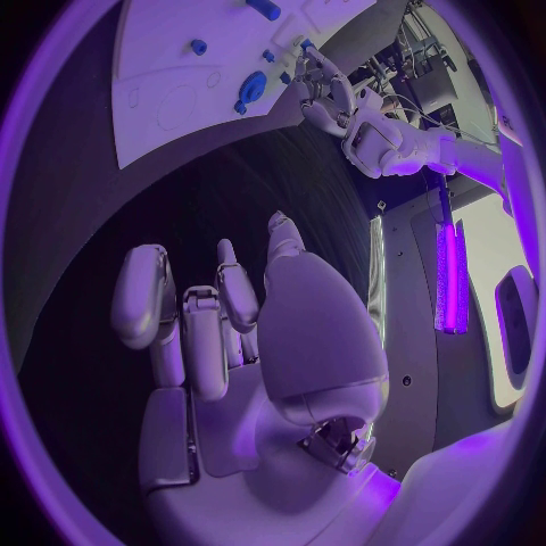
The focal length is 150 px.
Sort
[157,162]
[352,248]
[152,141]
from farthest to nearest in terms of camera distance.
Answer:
[352,248] → [157,162] → [152,141]

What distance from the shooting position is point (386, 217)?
2.490 m

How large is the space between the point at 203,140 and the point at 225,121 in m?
0.058

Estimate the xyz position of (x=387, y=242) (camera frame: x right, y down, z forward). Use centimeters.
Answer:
(195.1, -39.7, 206.4)

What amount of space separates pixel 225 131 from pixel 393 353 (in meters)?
1.746

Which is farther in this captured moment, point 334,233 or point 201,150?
point 334,233

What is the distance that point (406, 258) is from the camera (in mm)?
1592

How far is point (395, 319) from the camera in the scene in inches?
50.42

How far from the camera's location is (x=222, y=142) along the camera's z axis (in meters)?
0.334

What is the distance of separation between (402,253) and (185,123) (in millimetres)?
2558

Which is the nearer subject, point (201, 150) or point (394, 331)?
point (201, 150)

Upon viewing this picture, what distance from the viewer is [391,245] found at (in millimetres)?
1956

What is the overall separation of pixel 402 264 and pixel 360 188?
1.571 m

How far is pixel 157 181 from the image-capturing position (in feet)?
0.761

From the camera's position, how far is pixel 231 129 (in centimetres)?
30.7

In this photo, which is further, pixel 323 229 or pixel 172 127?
pixel 323 229

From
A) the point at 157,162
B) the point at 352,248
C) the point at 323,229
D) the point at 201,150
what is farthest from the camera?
the point at 352,248

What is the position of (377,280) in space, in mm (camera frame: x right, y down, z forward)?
(1460, 81, 1766)

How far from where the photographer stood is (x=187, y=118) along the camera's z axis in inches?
6.79

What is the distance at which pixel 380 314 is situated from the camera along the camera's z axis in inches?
56.50

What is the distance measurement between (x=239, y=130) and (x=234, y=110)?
0.335ft

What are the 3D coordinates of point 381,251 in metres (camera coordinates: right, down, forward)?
(1.791, -0.267, 2.040)

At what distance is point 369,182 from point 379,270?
154.1cm
